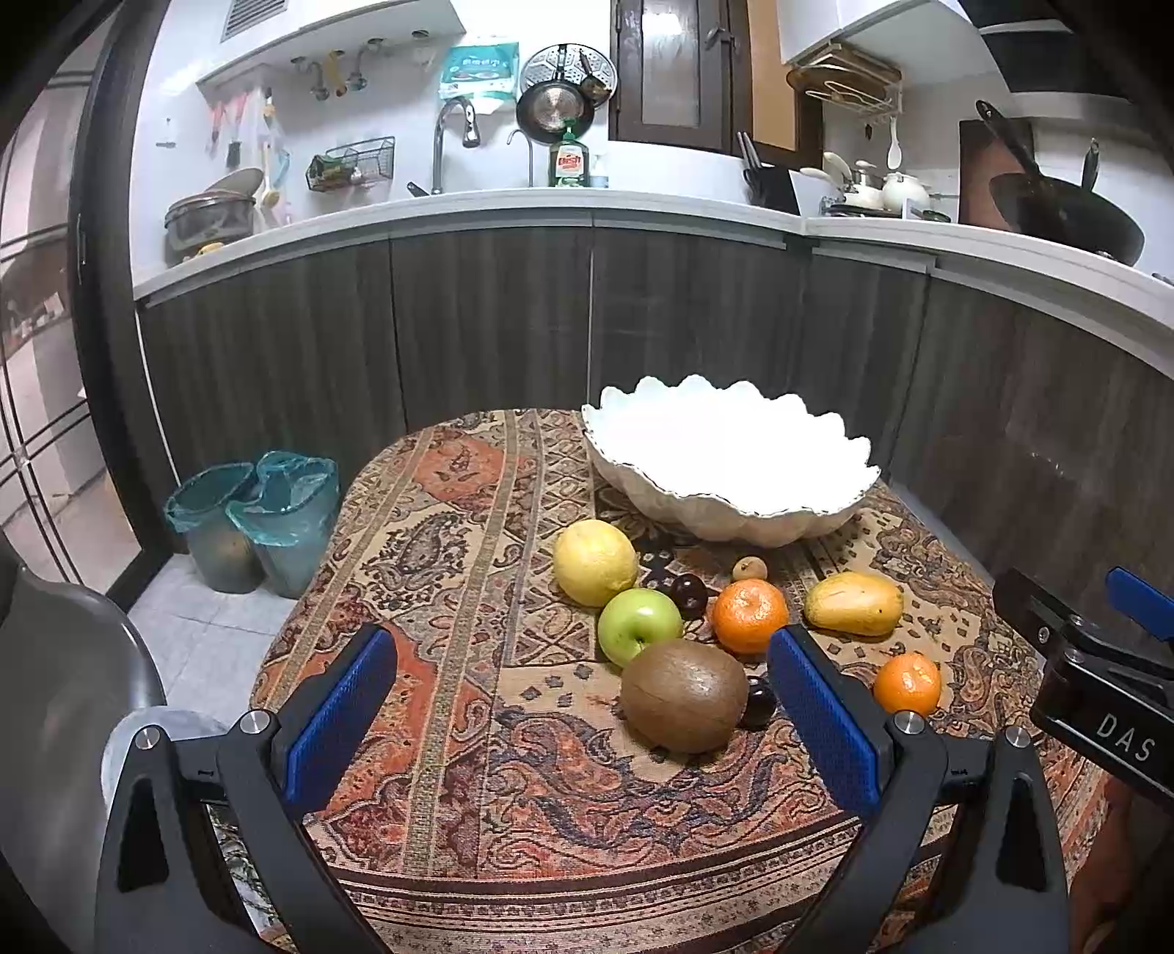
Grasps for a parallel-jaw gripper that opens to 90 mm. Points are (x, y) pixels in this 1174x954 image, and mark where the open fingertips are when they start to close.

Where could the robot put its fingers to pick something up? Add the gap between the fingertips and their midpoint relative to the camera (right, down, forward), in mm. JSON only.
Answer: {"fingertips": [[597, 707], [757, 720]], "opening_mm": 82, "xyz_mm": [48, 107, 200]}

